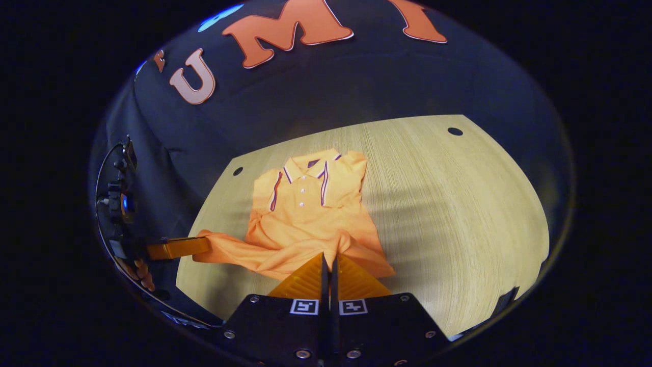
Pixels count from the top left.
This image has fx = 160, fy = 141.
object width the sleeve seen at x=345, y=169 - 3 inches
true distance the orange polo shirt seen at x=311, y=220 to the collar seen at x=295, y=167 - 8 inches
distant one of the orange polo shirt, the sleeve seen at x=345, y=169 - the sleeve
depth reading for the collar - 18 inches
